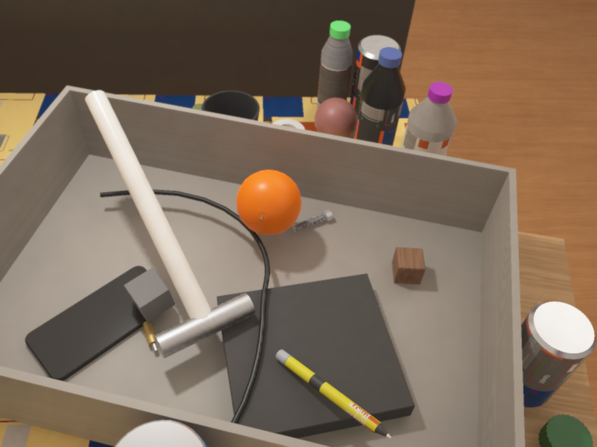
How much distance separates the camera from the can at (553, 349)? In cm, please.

55

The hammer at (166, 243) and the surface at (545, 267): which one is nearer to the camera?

hammer at (166, 243)

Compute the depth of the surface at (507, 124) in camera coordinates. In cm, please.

197

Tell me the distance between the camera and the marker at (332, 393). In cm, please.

58

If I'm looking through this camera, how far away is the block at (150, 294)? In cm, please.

65

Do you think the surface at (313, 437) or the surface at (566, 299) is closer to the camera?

surface at (313, 437)

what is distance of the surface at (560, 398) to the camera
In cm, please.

65

